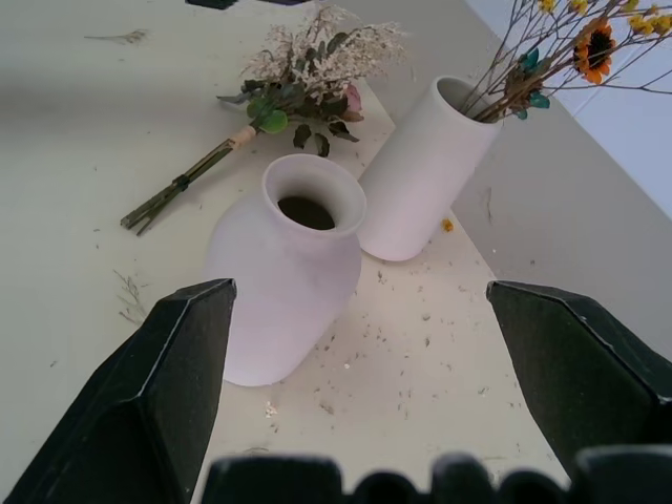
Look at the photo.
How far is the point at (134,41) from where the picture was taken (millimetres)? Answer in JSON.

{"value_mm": 413}

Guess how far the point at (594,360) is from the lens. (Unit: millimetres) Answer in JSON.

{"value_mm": 67}

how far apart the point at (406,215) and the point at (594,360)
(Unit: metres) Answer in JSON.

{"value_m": 0.260}

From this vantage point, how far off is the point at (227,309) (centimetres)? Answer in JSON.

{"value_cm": 9.9}

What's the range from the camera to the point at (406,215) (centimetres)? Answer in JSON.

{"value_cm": 32.3}

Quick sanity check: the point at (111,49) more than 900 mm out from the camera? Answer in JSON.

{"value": false}

